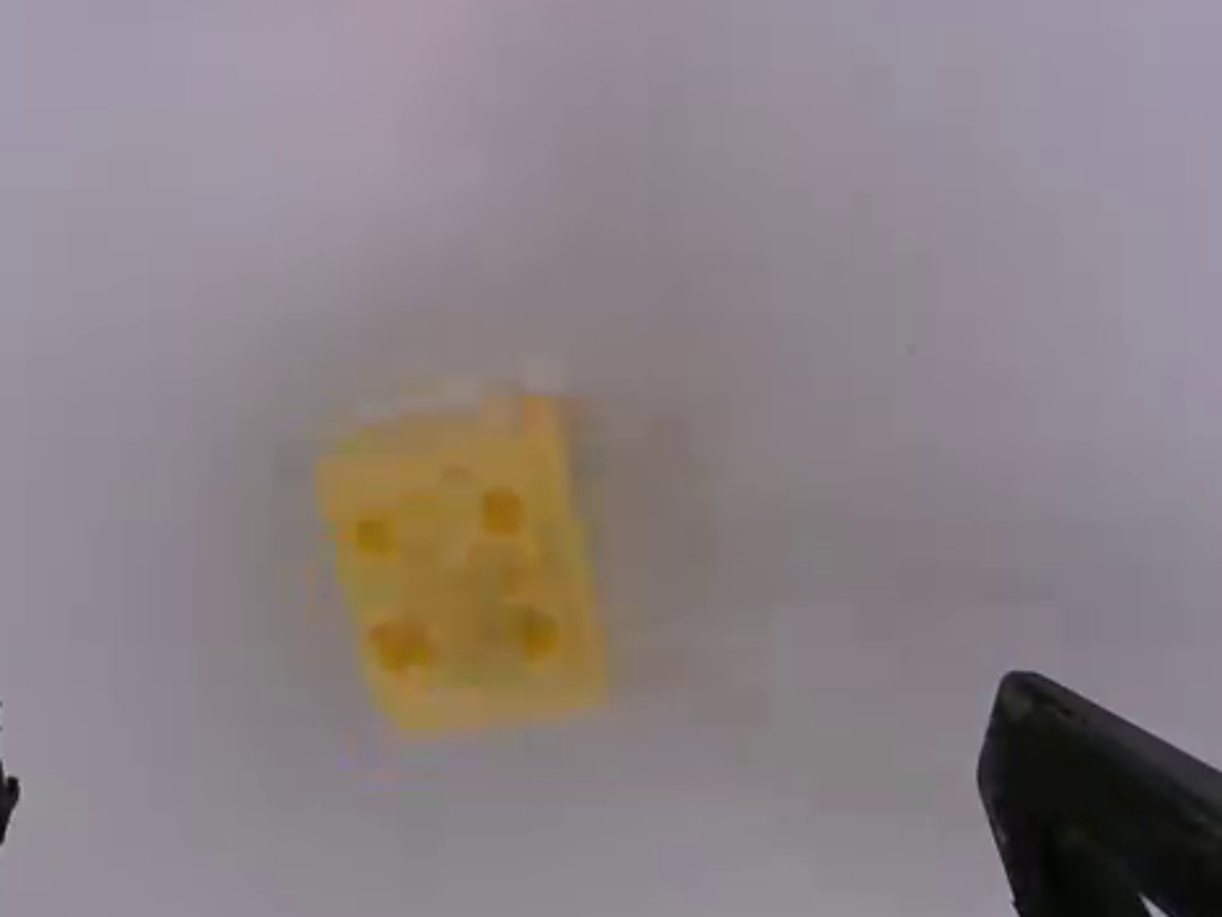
The small yellow block appears at a camera distance of 13.0 cm.
The small yellow block is roughly 3.3 cm across.
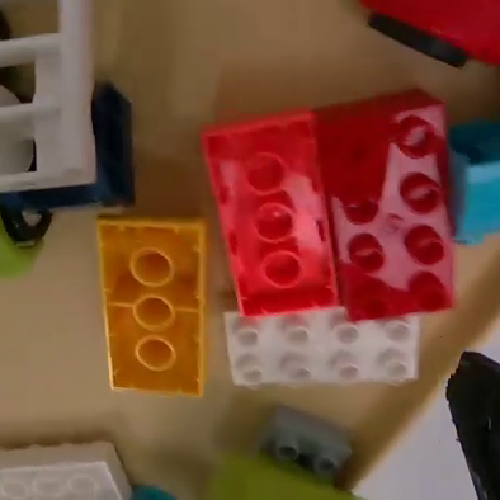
The white brick @ <321, 348> appears at a camera distance of 17.2 cm.
The orange-yellow brick @ <152, 309> is roughly 3.3 cm across.
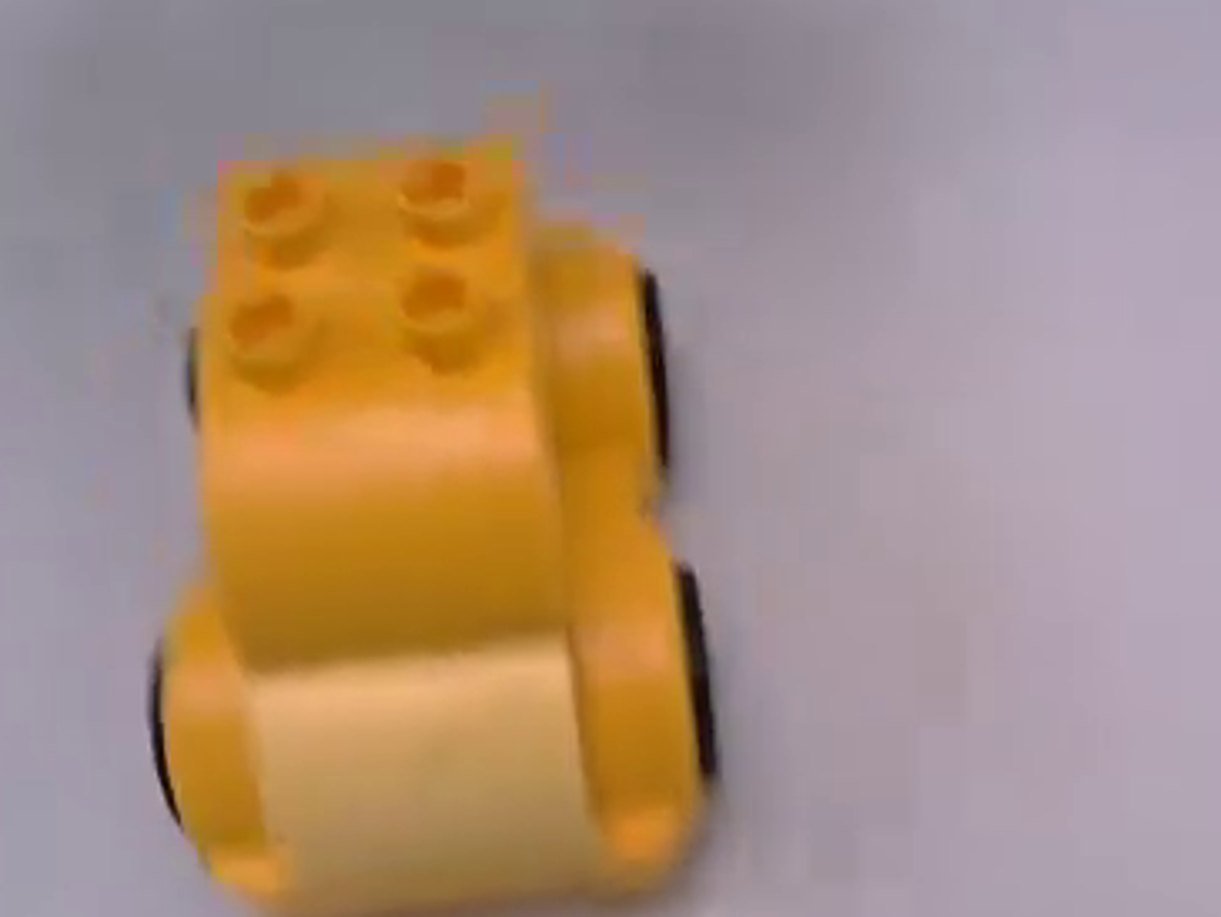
The taxi appears at a camera distance of 12.6 cm.
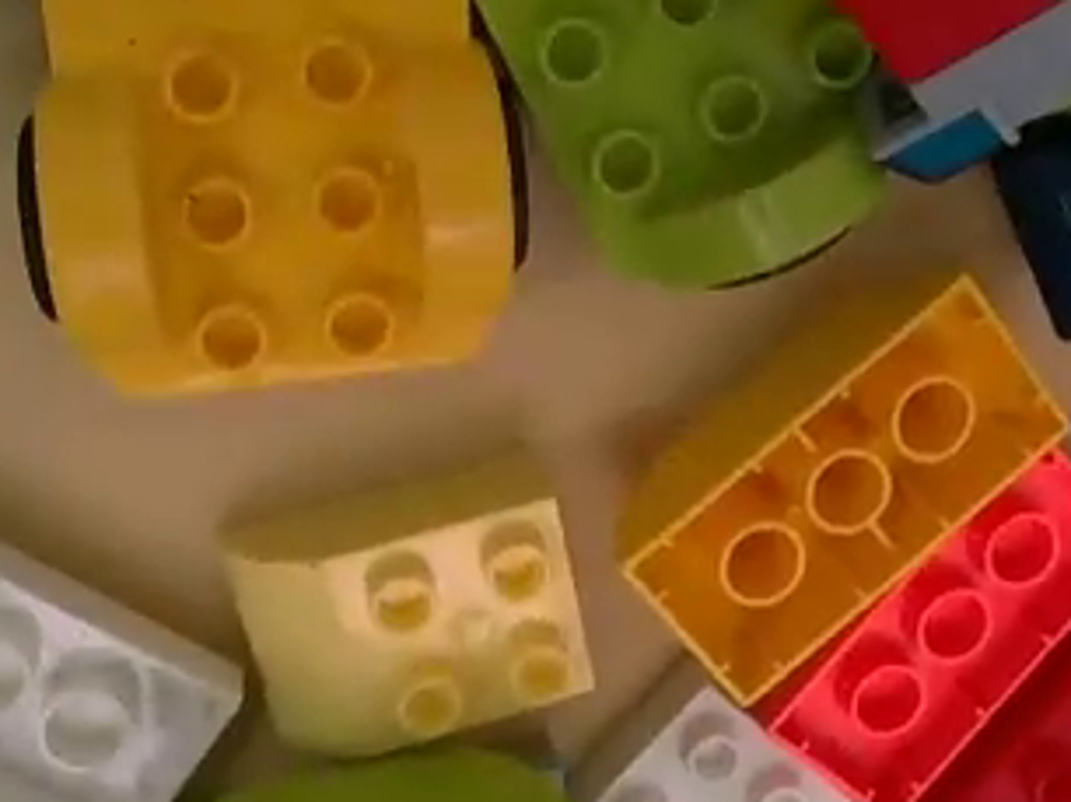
The pale yellow brick @ <411, 607> appears at a camera distance of 19.4 cm.
